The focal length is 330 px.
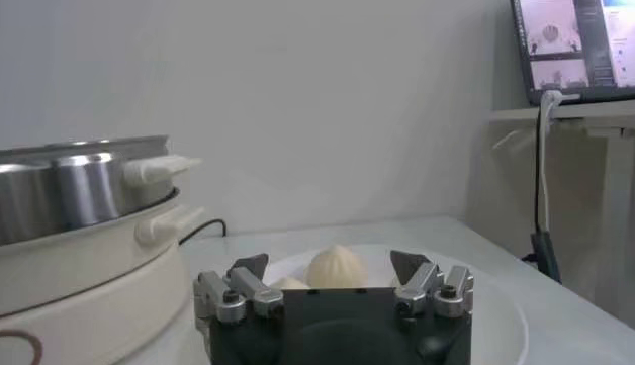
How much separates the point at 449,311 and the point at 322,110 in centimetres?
59.3

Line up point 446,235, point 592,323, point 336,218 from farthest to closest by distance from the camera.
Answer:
1. point 336,218
2. point 446,235
3. point 592,323

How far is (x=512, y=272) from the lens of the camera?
0.46 m

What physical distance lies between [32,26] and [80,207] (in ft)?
1.78

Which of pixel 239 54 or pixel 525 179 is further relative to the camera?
pixel 525 179

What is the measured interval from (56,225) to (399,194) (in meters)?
0.61

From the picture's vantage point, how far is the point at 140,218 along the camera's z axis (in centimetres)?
33.5

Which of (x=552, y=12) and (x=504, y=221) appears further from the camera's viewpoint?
(x=504, y=221)

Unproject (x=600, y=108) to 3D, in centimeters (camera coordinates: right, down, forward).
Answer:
(42.0, -10.9, 48.5)

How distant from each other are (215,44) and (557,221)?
2.760 ft

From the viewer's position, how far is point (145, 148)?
0.36 metres

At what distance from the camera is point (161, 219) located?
13.64 inches

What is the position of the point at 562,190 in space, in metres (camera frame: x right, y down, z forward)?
(0.558, 0.018, 0.744)

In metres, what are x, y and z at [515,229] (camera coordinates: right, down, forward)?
(0.474, 0.111, 0.785)

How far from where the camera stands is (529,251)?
79.8 centimetres

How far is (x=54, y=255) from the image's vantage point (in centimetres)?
27.4

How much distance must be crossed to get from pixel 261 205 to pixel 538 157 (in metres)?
0.51

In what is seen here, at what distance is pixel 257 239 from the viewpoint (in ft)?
2.23

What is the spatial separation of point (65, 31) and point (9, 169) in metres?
0.50

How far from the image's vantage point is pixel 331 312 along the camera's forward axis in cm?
14.1

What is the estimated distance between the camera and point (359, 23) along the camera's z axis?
0.68 metres

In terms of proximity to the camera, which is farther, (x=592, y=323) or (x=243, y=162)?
(x=243, y=162)

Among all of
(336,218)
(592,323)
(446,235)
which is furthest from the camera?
(336,218)
